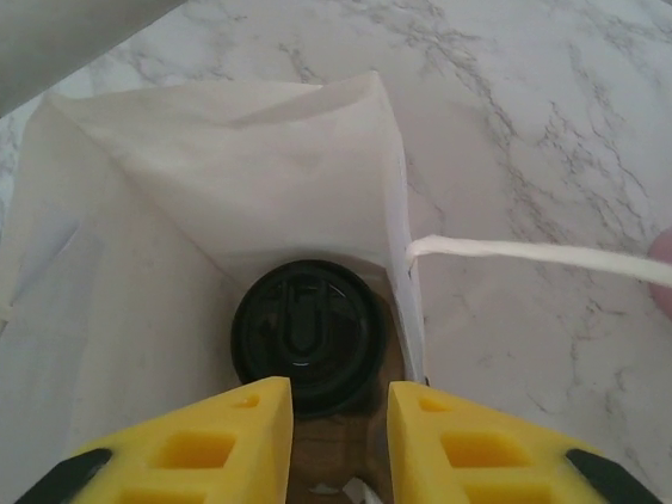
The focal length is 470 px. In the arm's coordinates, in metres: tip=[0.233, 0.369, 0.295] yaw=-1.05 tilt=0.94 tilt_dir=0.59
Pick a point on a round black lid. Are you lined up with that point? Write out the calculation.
Round black lid: pixel (310, 331)
Where the gripper would land if it went straight down: (375, 447)
Gap right in the picture ≈ -0.030 m
Gap up in the picture ≈ 0.053 m
Picture right, in the arm's axes = (cos(yaw), sin(yaw)) = (cos(-1.05), sin(-1.05)) = (0.498, -0.867)
Picture up, in the arm's axes = (-sin(yaw), cos(yaw)) = (0.867, 0.498)
Move = gap right · picture right + gap up · picture up = -0.030 · (0.498, -0.867) + 0.053 · (0.867, 0.498) = (0.031, 0.052) m
New position = tip + move = (0.233, 0.369) + (0.031, 0.052) = (0.264, 0.421) m
Length of the move = √(0.031² + 0.052²) = 0.061 m
Lined up (within 0.02 m)? 0.061 ≥ 0.02, so no
